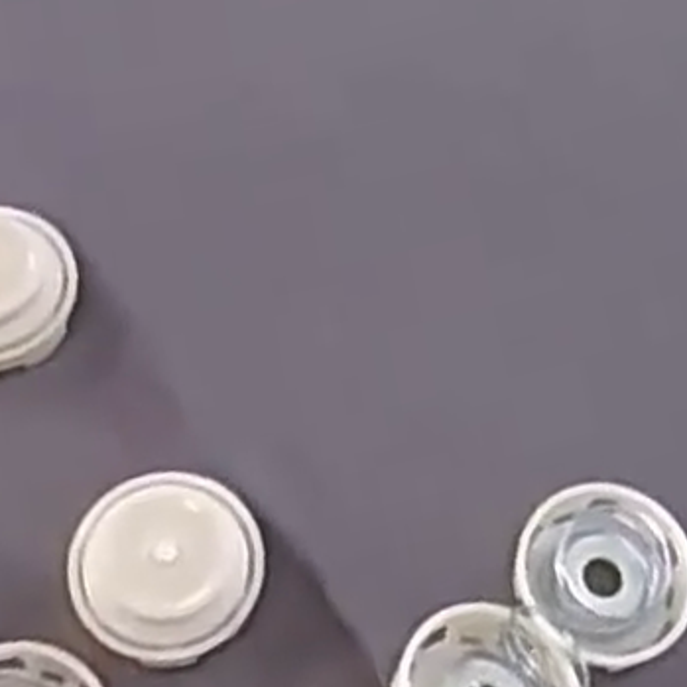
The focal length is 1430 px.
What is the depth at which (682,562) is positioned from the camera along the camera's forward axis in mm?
506

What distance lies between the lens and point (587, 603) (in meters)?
0.496

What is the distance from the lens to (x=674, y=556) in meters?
0.508

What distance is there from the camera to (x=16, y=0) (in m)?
0.626

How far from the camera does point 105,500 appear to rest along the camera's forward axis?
19.46 inches

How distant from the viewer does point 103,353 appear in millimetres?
540

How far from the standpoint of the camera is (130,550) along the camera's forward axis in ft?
1.557

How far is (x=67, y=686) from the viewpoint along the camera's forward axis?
47.8 centimetres

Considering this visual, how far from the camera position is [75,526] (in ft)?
1.611
